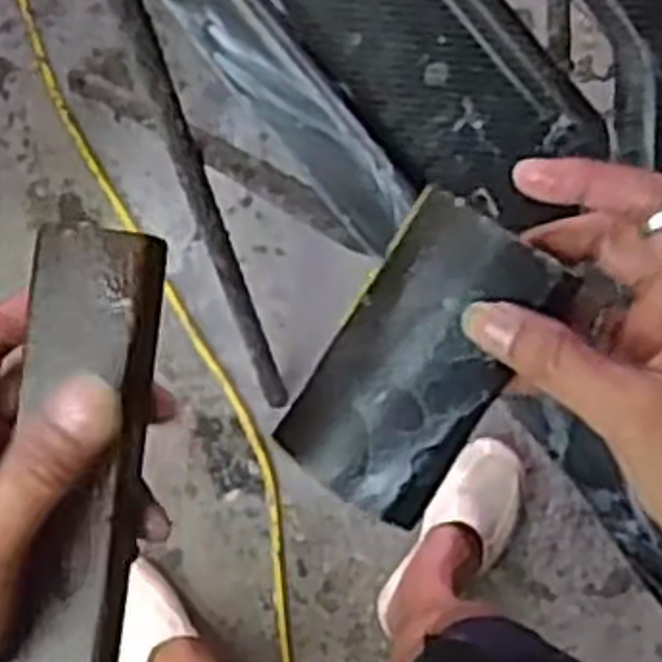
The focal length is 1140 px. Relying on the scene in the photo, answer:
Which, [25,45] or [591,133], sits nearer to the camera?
[591,133]

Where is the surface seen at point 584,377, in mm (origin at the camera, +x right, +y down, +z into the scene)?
(81, 15, 374)

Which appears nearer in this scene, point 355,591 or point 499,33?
point 499,33

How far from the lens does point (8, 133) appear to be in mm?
1402

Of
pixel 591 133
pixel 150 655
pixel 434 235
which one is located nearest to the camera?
pixel 434 235

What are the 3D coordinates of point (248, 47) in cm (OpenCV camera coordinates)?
(-4.4, -15.1, 60.7)

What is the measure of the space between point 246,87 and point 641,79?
0.667 feet

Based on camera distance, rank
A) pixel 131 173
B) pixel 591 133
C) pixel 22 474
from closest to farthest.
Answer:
pixel 22 474 → pixel 591 133 → pixel 131 173

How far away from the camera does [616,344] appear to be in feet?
1.359

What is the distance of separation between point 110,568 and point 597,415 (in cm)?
16.6

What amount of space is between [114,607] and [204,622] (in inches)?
40.74

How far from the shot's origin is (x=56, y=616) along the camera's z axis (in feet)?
1.222

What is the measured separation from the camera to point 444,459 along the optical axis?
16.51 inches

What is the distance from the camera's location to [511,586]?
142.1 cm

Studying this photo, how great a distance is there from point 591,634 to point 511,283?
3.632ft

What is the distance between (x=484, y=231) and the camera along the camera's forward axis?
39.7cm

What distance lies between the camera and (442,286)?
1.323ft

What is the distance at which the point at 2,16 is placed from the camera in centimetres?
142.5

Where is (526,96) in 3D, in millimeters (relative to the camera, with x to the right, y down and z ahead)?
(102, -122, 607)

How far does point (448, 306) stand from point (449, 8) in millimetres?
258

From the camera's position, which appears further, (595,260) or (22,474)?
(595,260)

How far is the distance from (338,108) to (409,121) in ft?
0.127

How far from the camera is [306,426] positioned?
1.394ft
